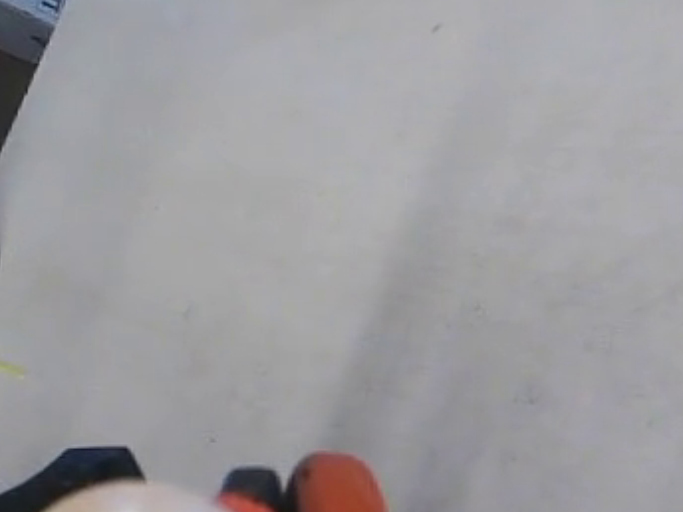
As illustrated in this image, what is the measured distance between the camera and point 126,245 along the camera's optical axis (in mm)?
505

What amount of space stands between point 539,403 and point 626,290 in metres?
0.041

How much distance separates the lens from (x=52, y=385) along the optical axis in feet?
1.670

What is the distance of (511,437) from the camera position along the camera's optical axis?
0.294 meters

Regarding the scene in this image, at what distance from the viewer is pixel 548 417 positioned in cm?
28.8

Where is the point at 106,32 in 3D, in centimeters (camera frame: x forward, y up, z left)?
(61.9, 14.2, 15.0)

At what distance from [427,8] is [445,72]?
0.119 ft

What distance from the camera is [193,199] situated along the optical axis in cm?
47.1

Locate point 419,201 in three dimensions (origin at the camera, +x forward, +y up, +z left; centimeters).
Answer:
(35.8, 2.0, -2.8)

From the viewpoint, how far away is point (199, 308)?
1.428 ft

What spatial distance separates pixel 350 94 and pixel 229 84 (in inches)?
3.80

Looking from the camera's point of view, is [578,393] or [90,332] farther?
[90,332]

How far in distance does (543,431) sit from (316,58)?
21.7cm

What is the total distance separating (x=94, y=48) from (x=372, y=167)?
0.310m

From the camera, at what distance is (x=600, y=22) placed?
0.328 m

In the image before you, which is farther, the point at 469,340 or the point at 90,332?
the point at 90,332

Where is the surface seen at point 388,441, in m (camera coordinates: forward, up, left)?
(0.328, -0.062, -0.016)

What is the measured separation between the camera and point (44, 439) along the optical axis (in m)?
0.495

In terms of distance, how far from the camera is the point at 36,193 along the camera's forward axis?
61.4 cm

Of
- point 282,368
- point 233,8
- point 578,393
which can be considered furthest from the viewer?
point 233,8

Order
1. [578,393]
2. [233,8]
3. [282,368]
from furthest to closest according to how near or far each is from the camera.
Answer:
1. [233,8]
2. [282,368]
3. [578,393]

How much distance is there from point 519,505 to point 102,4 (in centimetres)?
47.3
